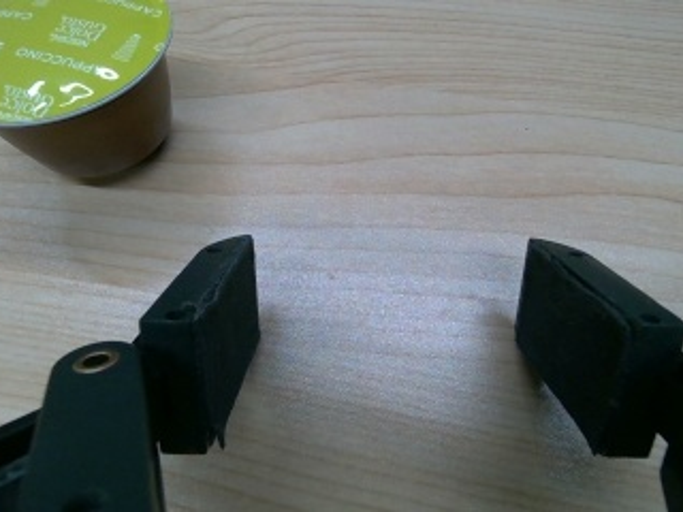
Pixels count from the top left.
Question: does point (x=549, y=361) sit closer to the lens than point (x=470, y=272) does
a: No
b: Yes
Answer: b

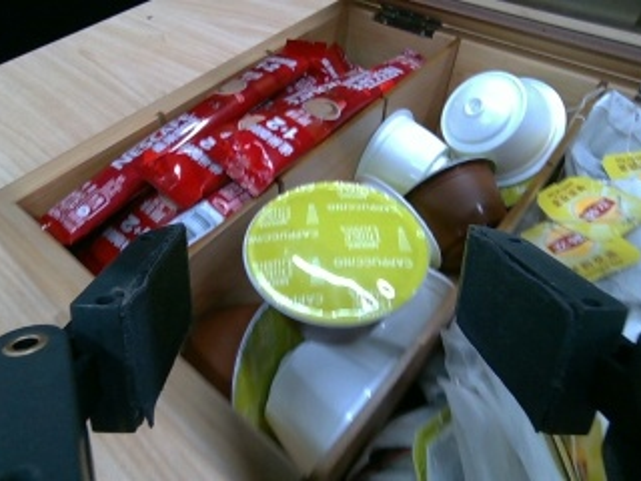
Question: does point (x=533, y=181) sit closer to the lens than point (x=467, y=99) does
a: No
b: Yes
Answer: b

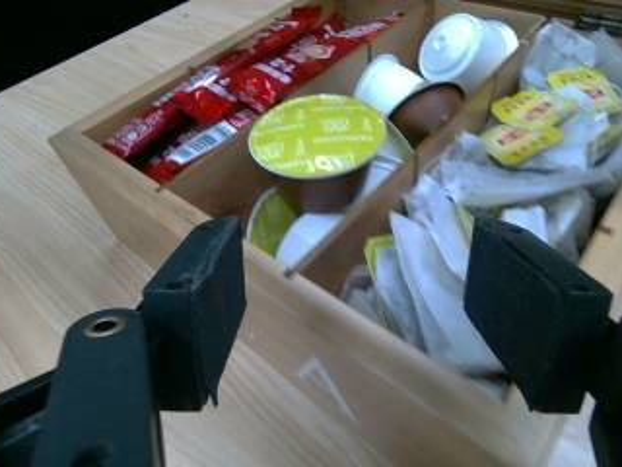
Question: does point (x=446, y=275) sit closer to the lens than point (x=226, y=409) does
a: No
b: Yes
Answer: b

